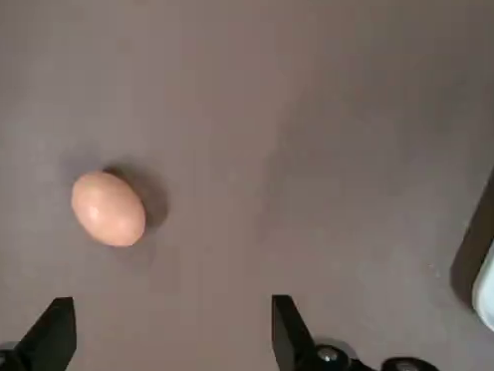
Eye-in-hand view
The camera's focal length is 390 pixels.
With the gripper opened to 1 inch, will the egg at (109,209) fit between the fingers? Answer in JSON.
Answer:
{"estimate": false}
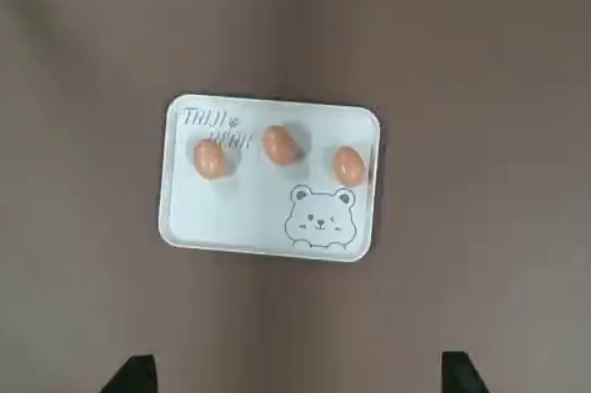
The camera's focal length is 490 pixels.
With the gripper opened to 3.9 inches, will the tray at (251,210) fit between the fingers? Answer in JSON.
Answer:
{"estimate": false}
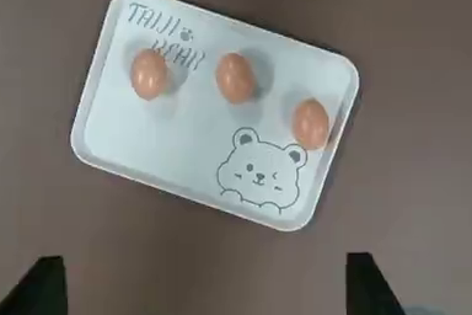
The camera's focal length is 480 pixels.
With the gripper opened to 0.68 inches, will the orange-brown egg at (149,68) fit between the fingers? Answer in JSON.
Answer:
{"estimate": false}
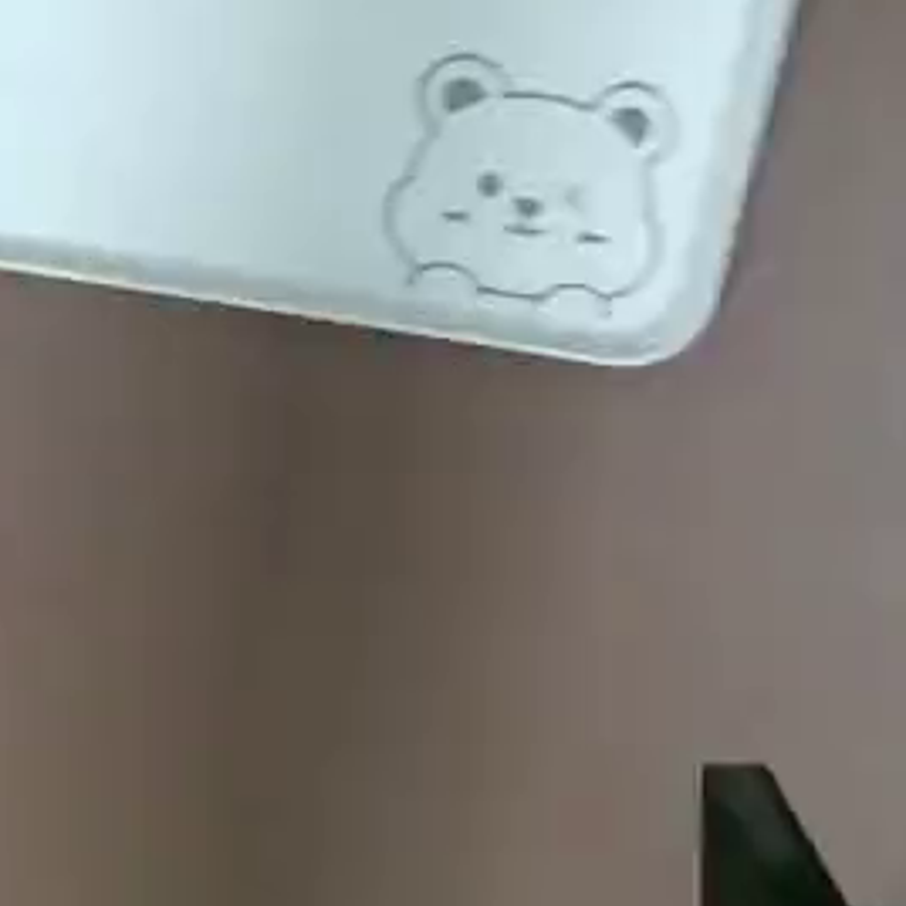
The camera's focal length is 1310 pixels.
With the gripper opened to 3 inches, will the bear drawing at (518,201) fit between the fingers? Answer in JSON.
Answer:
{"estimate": false}
